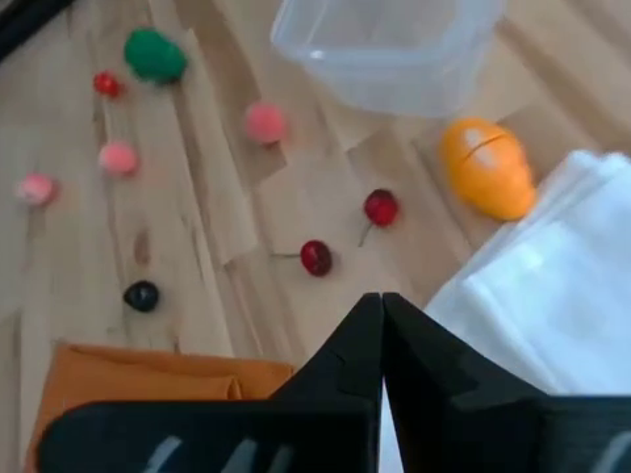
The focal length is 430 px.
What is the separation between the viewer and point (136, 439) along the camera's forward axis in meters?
0.037

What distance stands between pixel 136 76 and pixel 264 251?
28.7 cm

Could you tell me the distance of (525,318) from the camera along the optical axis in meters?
0.224

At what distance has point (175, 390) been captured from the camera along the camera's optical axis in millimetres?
303

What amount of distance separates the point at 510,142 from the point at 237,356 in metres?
0.224

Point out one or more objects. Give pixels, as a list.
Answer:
- clear tupperware (384, 47)

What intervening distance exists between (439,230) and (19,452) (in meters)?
0.387

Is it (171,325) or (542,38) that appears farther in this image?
(171,325)

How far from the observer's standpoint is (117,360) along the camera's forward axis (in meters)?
0.346

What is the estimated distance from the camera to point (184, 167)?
0.390 m

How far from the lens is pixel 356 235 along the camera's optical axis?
0.290 meters

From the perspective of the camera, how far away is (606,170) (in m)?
0.219

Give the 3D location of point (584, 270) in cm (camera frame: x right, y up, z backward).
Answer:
(14.3, -1.8, -21.7)

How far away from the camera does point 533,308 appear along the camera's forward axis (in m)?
0.224

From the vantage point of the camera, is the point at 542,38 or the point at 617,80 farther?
the point at 542,38

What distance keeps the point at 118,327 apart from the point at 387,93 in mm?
282

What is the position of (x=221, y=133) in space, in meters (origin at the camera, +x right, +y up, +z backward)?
(-0.082, 0.091, -0.383)

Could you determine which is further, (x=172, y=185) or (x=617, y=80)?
(x=172, y=185)
